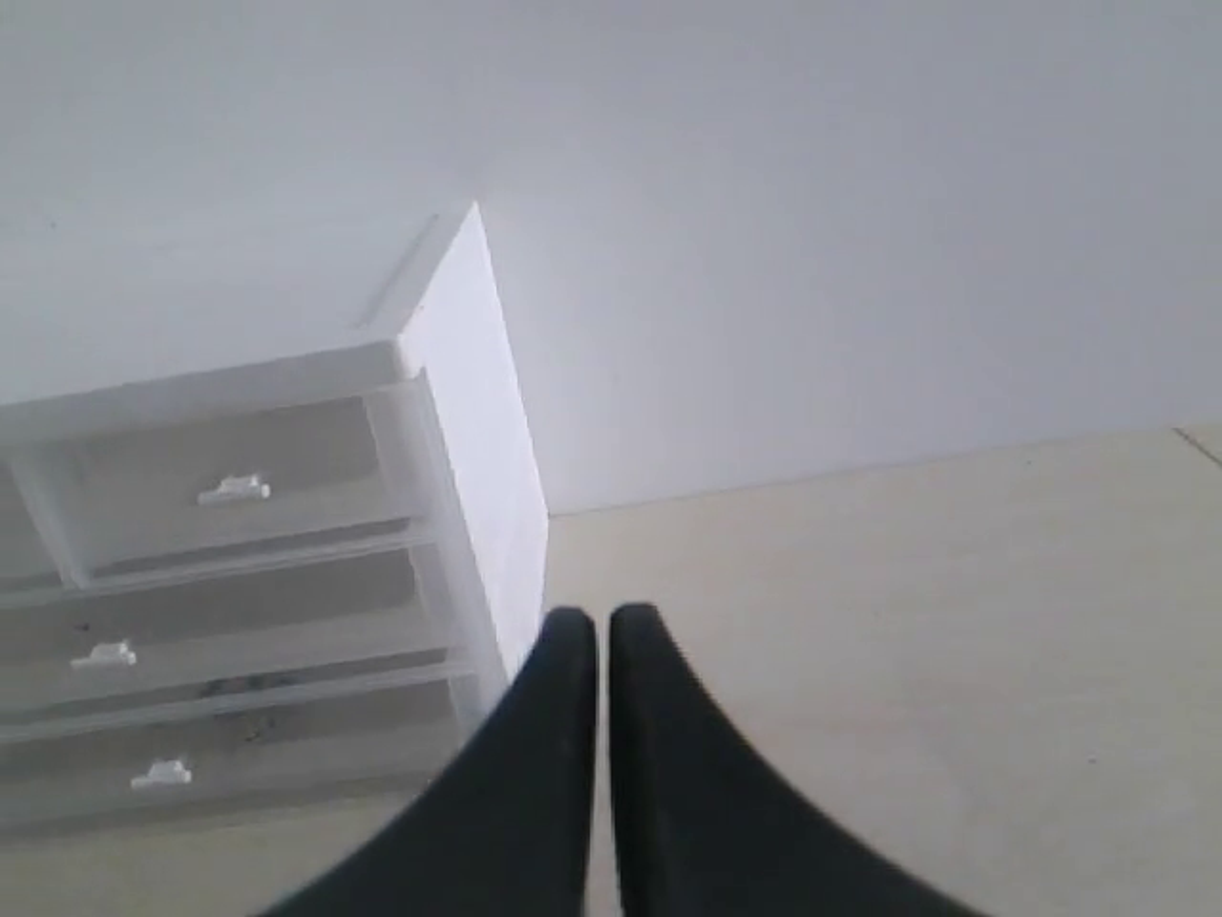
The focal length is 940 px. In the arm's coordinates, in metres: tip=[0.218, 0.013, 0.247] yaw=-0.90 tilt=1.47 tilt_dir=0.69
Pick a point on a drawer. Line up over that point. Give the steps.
Drawer: at (73, 650)
Spot straight below the gripper: below the image
Offset right in the image ≈ -0.283 m
Offset up in the image ≈ 0.267 m
Image right, in the arm's axes = (cos(yaw), sin(yaw)) = (cos(-0.90), sin(-0.90)) = (0.622, -0.783)
Image up, in the arm's axes = (-sin(yaw), cos(yaw)) = (0.783, 0.622)
Move = offset right × image right + offset up × image up = -0.283 × (0.622, -0.783) + 0.267 × (0.783, 0.622) = (0.033, 0.388) m
Goal = tip + move = (0.218, 0.013) + (0.033, 0.388) = (0.251, 0.401) m
Distance to move = √(0.033² + 0.388²) = 0.389 m
Lined up already (within 0.02 m)? 0.389 ≥ 0.02, so no
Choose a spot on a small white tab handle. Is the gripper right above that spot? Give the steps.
Small white tab handle: at (243, 488)
Spot straight below the gripper: below the image
Offset right in the image ≈ -0.174 m
Offset up in the image ≈ 0.265 m
Image right, in the arm's axes = (cos(yaw), sin(yaw)) = (cos(-0.90), sin(-0.90)) = (0.622, -0.783)
Image up, in the arm's axes = (-sin(yaw), cos(yaw)) = (0.783, 0.622)
Move = offset right × image right + offset up × image up = -0.174 × (0.622, -0.783) + 0.265 × (0.783, 0.622) = (0.099, 0.301) m
Goal = tip + move = (0.218, 0.013) + (0.099, 0.301) = (0.317, 0.314) m
Distance to move = √(0.099² + 0.301²) = 0.317 m
Lined up (within 0.02 m)? 0.317 ≥ 0.02, so no
